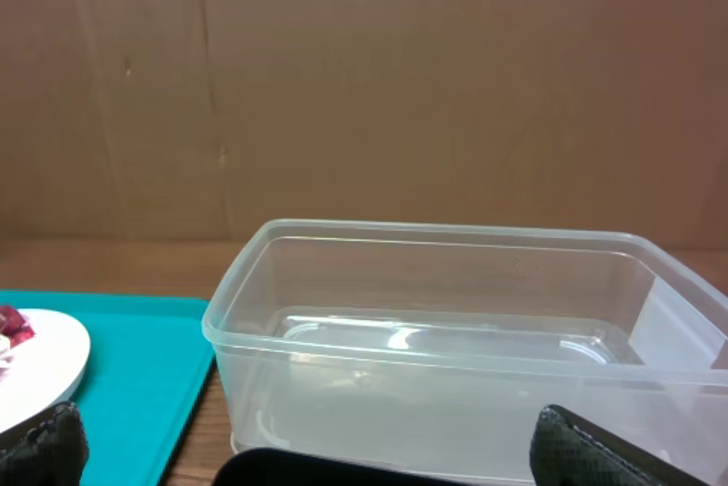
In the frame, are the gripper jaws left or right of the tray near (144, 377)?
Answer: Right.
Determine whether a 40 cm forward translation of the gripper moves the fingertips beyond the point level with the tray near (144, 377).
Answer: Yes.
